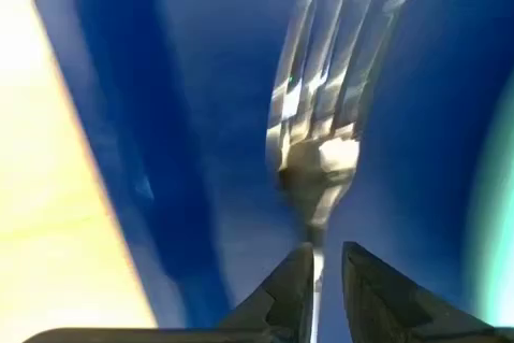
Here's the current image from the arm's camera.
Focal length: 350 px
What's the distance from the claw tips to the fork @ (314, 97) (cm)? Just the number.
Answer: 4.9
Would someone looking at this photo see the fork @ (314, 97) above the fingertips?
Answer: yes
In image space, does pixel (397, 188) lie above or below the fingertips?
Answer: above
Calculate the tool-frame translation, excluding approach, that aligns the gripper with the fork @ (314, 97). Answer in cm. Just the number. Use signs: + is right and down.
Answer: [-0.3, -4.8]
